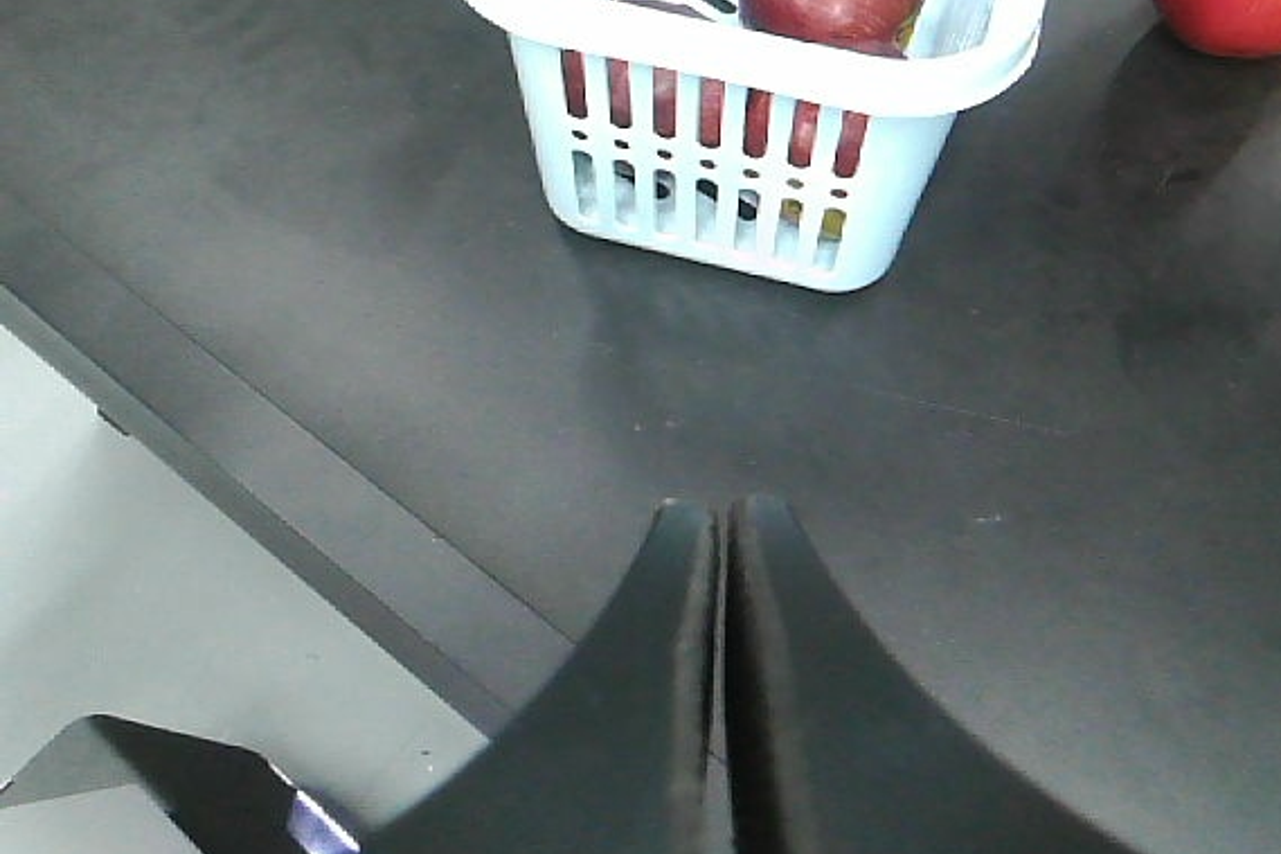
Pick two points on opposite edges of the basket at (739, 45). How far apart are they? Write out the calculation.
Real span: about 17.2 cm
Edge pixels: (512, 45), (1036, 45)
Apparent span = 1036 - 512 = 524 px
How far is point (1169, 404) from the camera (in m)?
0.452
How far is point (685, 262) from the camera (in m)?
0.481
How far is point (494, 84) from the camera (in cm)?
53.4
